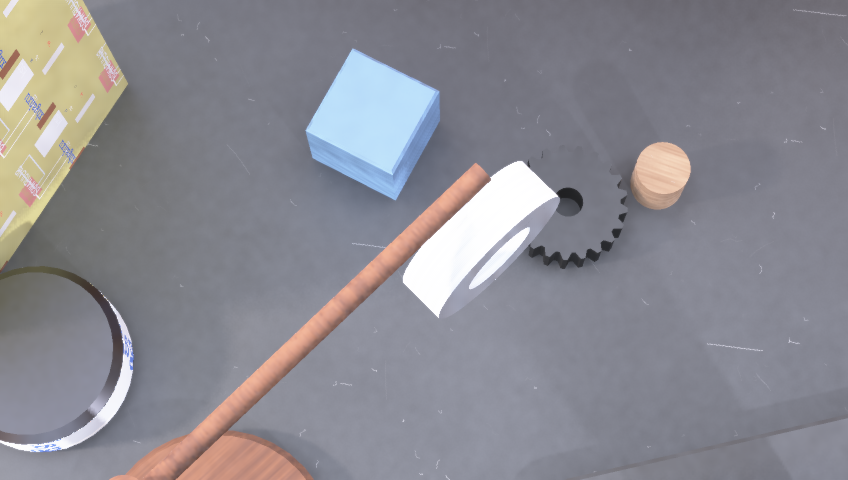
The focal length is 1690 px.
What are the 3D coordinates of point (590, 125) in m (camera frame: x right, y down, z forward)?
(0.084, -0.057, 0.849)

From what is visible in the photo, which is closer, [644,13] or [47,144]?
[47,144]

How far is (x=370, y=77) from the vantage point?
807 millimetres

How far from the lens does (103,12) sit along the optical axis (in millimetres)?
867

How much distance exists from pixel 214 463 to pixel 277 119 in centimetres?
17.7

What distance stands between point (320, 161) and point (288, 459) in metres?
0.15

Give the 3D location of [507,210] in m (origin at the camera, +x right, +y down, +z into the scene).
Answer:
(0.030, -0.010, 0.600)

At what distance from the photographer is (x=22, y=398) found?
0.78m

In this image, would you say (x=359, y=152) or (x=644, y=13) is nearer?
(x=359, y=152)

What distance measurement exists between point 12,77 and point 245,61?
16.1 centimetres

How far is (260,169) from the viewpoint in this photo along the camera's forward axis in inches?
33.28

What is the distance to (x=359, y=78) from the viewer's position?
0.81m

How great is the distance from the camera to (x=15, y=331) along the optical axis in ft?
2.60

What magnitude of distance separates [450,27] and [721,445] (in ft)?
0.82

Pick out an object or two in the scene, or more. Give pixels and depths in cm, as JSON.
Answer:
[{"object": "cylinder", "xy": [660, 175], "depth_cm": 81.2}, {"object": "gear", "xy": [591, 200], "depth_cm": 82.0}]

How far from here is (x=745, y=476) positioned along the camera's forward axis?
2.606 ft

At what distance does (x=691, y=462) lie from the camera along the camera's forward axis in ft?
2.61
